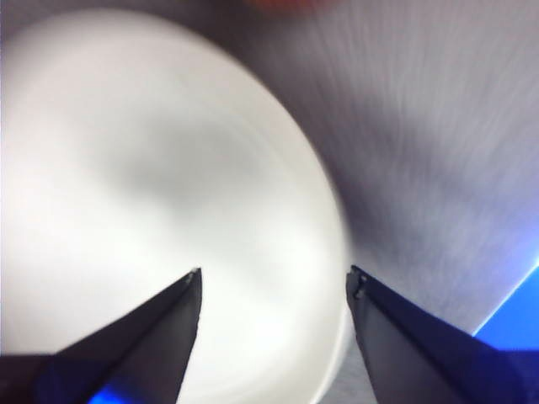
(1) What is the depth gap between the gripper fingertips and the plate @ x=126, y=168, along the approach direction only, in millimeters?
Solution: about 84 millimetres
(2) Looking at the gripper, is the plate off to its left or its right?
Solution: left
